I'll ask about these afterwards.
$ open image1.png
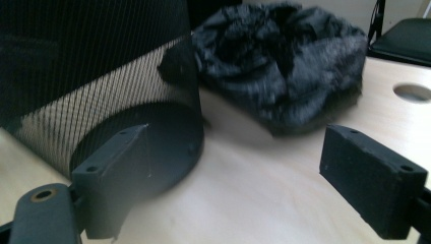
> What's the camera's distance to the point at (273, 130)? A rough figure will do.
About 12 inches
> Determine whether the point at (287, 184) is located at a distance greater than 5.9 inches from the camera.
Yes
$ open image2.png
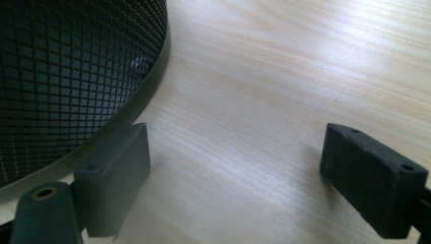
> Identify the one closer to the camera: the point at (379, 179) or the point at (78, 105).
The point at (379, 179)
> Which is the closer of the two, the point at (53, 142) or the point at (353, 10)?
The point at (53, 142)
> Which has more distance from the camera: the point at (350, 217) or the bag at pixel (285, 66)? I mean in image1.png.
The bag at pixel (285, 66)
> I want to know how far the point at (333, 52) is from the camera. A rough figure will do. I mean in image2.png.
About 6 inches
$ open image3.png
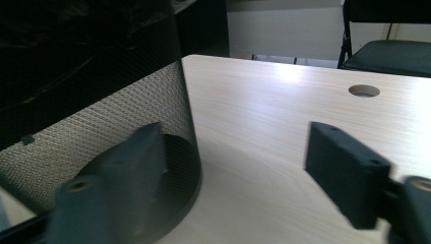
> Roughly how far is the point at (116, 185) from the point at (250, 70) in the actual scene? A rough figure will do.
About 21 inches
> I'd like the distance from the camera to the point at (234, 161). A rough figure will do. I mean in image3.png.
About 13 inches
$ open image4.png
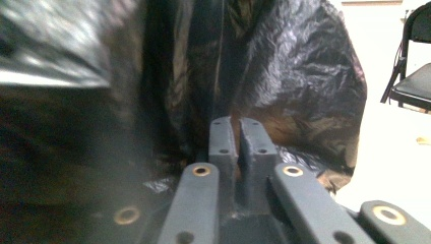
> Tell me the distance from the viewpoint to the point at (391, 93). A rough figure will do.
About 37 inches
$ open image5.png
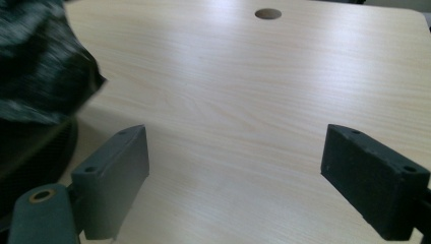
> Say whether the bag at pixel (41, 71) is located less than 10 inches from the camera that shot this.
Yes
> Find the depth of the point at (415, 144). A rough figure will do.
About 8 inches
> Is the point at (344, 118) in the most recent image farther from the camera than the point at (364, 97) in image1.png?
No
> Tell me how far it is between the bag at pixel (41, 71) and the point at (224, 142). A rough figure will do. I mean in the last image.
About 6 inches
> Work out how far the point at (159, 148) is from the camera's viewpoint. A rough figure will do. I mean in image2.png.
About 4 inches
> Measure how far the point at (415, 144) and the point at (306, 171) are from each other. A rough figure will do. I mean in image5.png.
About 4 inches
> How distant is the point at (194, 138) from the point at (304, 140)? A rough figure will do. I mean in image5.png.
About 4 inches
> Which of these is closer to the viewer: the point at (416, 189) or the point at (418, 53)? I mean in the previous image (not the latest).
The point at (416, 189)
